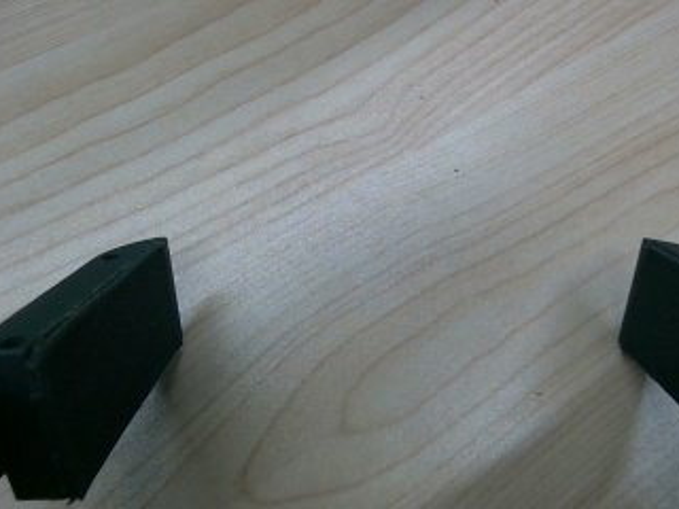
Question: Give an estimate of the distance between pixel (463, 62) and pixel (453, 471). Use cm.
Answer: 5.5 cm

Question: Judge whether pixel (469, 77) lies more than 14 cm away from the camera. Write 1 for yes and 0 for no.
Answer: 0

Question: In the actual world, pixel (582, 26) is how far from pixel (378, 68)? Use cm.
Answer: 3.3 cm

